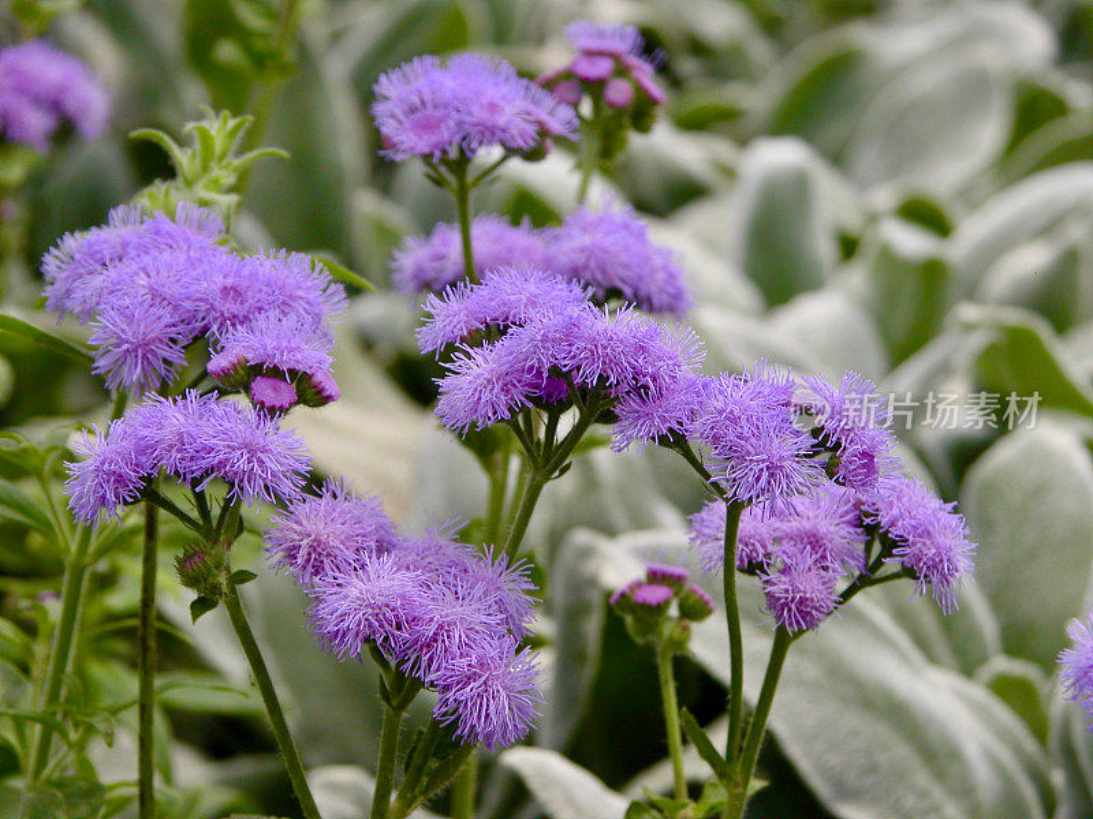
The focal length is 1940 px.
the green stem near 62,647 camera range (cm) = 44.4
further back: the fluffy purple floret near 465,108 or the purple flower near 185,453 = fluffy purple floret
camera range to the surface at 929,623 (cm) = 59.6
estimated 3D distance, the green stem near 62,647 to the fluffy purple floret near 465,108 (cm) = 15.4
the surface at 579,666 or the dense flower head near 556,362 in front = dense flower head near 556,362
